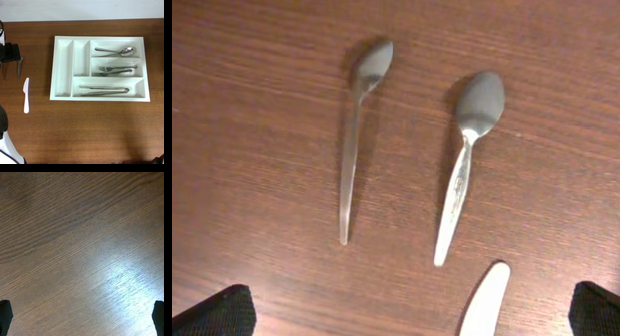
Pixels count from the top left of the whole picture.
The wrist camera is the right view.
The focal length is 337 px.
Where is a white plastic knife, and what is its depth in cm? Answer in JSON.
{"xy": [481, 325], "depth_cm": 23.9}
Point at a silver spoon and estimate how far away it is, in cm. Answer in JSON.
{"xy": [460, 172], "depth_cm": 22.3}
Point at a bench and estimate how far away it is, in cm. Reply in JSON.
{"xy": [207, 120], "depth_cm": 23.1}
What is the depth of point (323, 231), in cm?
23.6
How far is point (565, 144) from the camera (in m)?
0.219
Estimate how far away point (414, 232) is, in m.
0.234
